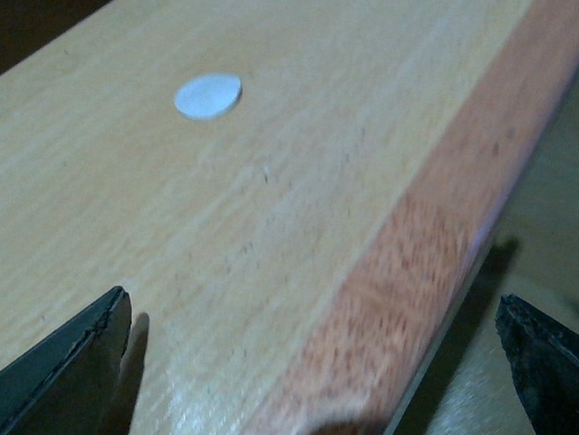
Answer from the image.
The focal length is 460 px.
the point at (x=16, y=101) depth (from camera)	179mm
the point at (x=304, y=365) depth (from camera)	100mm
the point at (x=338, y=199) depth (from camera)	127mm
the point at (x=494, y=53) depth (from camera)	157mm
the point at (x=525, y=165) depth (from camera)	129mm
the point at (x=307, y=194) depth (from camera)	130mm
